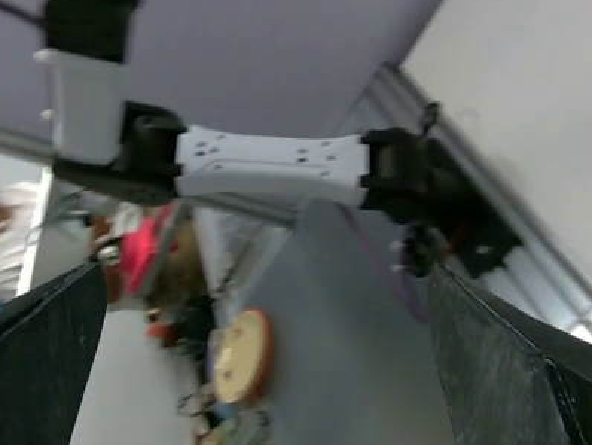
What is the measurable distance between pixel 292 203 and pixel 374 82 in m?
0.240

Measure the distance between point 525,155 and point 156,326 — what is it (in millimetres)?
2467

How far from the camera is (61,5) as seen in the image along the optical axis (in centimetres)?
35.3

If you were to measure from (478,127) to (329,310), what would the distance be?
0.337 m

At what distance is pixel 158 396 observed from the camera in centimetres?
284.5

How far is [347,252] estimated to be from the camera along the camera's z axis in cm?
85.9

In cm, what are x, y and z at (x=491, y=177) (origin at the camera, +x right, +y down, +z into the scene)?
(22.1, -5.1, 66.2)

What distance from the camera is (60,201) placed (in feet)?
3.331

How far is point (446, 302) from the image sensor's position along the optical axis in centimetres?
12.9

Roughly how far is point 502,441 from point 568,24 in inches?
25.00

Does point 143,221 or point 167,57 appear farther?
point 143,221

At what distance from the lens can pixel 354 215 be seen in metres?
0.866

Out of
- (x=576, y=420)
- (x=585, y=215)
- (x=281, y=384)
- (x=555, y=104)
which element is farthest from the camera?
(x=281, y=384)

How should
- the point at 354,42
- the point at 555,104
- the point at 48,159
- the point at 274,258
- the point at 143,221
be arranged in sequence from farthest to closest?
1. the point at 143,221
2. the point at 274,258
3. the point at 354,42
4. the point at 48,159
5. the point at 555,104

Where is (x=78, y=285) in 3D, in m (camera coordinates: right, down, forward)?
(-0.048, 0.014, 0.128)

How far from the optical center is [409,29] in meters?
0.867

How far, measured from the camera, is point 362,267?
823 millimetres

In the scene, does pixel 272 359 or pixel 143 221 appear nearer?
pixel 272 359

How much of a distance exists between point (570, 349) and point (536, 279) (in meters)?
0.530

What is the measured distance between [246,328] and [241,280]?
13.8 cm

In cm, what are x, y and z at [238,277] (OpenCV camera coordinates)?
(-11.3, 10.7, 114.8)

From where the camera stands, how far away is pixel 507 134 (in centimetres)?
65.7

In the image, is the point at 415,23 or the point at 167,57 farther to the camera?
the point at 415,23
